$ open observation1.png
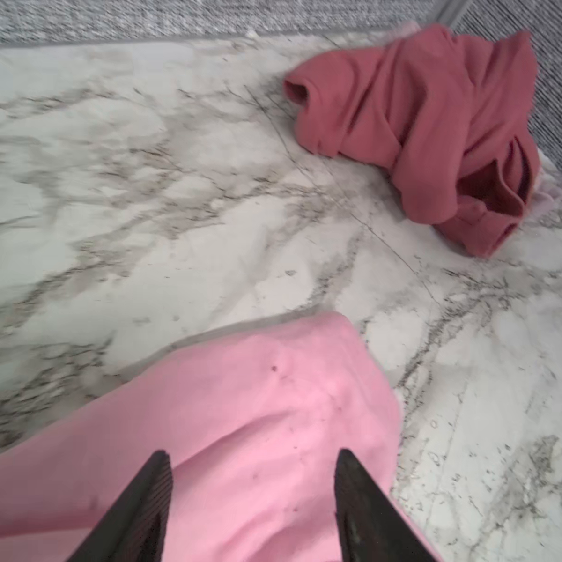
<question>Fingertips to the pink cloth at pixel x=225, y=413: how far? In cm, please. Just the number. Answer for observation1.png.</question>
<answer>10.2</answer>
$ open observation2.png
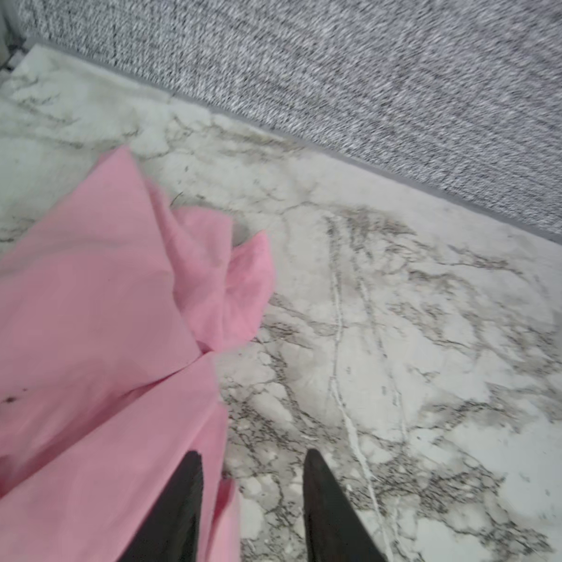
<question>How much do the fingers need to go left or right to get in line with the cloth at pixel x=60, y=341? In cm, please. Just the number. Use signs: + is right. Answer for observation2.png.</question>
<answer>-8.9</answer>
